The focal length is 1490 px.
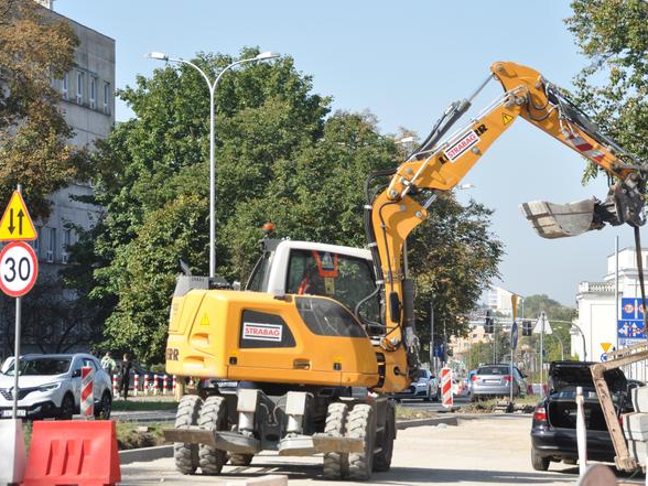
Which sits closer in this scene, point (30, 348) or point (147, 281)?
point (147, 281)

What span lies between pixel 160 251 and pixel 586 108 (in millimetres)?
14389

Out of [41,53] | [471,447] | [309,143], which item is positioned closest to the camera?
[471,447]

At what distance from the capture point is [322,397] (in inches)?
737

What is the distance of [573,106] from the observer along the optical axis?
2162cm

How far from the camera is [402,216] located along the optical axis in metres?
20.1

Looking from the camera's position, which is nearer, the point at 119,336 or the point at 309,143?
the point at 119,336

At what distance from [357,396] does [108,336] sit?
48638 millimetres

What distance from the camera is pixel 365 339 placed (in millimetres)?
18746

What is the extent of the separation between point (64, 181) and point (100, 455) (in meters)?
22.6

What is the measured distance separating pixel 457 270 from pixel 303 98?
11122 mm

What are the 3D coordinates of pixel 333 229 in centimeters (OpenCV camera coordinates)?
(36, -51, 5731)

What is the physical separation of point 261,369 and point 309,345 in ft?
2.16

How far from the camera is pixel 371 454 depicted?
18074mm

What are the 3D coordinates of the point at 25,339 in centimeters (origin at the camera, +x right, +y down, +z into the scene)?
(-1416, 461, 7082)

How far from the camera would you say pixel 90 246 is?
228ft

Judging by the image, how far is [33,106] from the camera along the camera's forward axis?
1454 inches

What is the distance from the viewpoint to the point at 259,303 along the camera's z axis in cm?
1848

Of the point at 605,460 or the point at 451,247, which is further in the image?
the point at 451,247

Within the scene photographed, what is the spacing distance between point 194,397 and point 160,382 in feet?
154

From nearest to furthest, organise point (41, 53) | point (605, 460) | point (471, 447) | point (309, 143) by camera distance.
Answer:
point (605, 460), point (471, 447), point (41, 53), point (309, 143)

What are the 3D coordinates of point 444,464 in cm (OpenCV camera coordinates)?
(179, 328, 2203)

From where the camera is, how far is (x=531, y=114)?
21.4 meters
